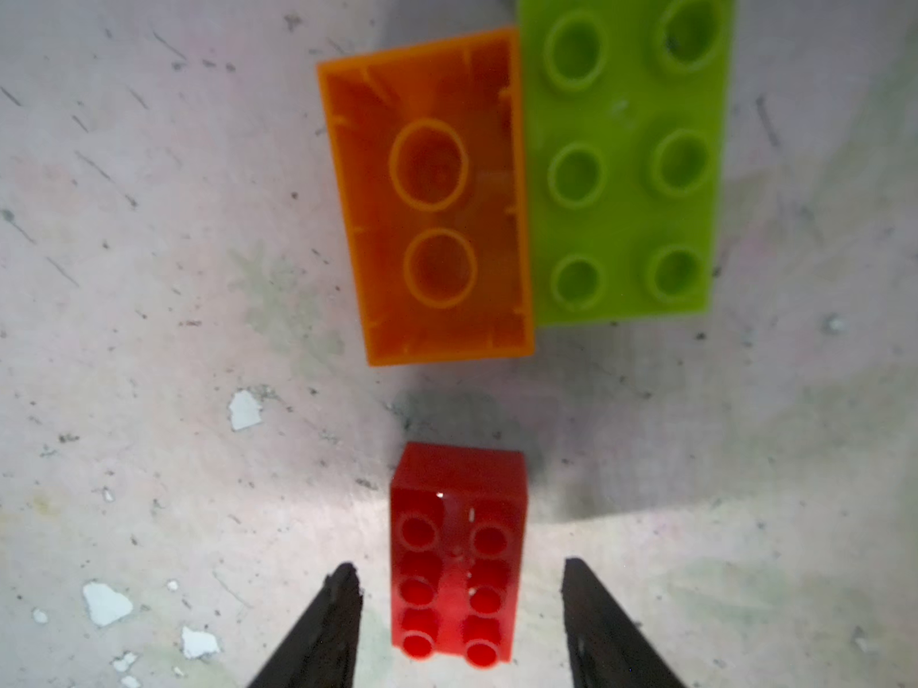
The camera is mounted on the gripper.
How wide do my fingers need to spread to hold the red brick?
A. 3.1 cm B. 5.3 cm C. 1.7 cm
A

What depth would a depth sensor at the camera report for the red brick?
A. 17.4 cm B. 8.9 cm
B

